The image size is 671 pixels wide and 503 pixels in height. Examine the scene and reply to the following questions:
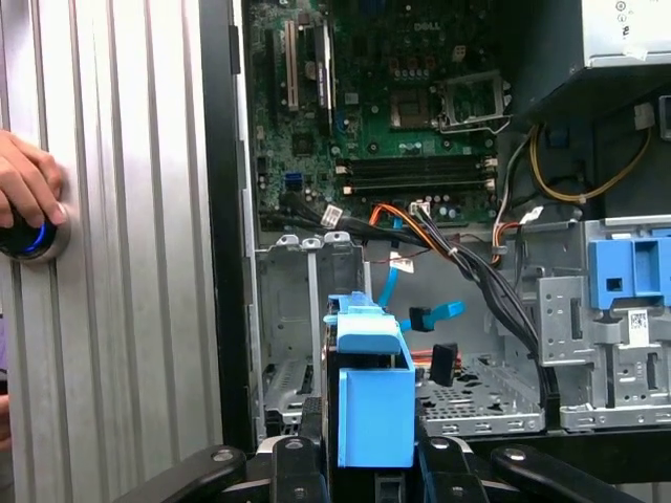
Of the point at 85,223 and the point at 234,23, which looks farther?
the point at 85,223

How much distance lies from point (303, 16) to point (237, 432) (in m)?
0.39

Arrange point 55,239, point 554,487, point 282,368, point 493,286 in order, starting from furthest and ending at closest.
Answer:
1. point 55,239
2. point 282,368
3. point 493,286
4. point 554,487

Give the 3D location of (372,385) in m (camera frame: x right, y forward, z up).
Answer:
(0.010, 0.107, -0.033)

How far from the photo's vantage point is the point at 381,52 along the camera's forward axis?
422 millimetres

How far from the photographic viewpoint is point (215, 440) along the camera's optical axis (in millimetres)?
446

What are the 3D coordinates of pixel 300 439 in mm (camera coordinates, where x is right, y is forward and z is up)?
(-9, 114, -51)

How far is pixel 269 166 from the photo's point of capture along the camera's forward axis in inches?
16.65

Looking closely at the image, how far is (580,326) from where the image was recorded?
0.28m

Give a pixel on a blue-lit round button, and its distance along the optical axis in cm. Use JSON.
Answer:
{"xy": [29, 239], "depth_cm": 41.2}

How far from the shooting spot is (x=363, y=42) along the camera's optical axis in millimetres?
422

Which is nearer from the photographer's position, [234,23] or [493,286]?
[234,23]

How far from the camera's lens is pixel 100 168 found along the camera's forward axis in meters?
0.44

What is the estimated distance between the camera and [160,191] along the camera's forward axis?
443 millimetres

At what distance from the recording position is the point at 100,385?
1.474 ft

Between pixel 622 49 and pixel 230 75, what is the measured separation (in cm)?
26.6

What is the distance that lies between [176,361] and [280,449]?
1.228 ft

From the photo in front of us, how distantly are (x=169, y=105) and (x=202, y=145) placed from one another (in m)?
0.06
